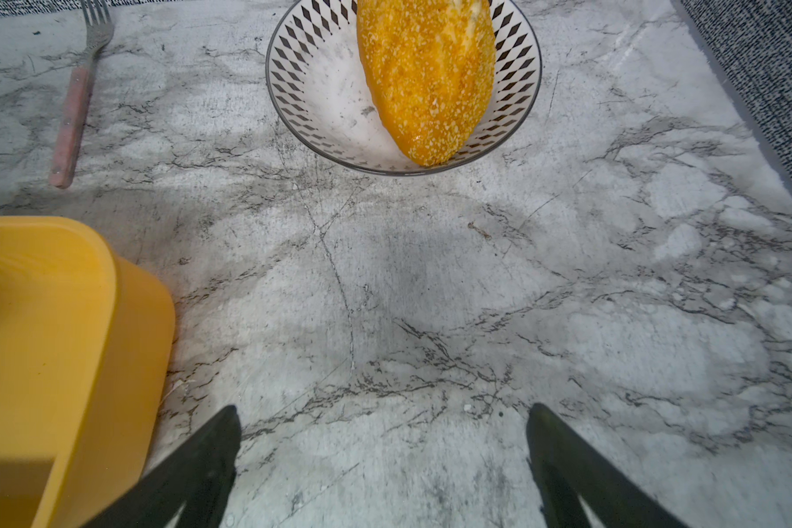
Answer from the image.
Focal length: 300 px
Query: The pink-handled fork: does the gripper go up or down in its camera picture to point straight at it? Format: JSON
Result: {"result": "up"}
Query: Are you pointing at the patterned bowl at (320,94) closely enough that the miss is under 5 cm? Format: JSON
Result: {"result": false}
Query: Which way, and how far, should the hand shift sideways to be centered on the pink-handled fork in centimetres? Format: JSON Use signs: + is right.
Result: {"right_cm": -26.7}
Query: How far into the scene is the patterned bowl, counting from the camera in centimetres? Format: JSON
Result: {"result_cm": 25.5}
Query: How far does the hand have to reach forward to get level with the pink-handled fork in centimetres? Format: JSON
Result: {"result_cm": 18.1}
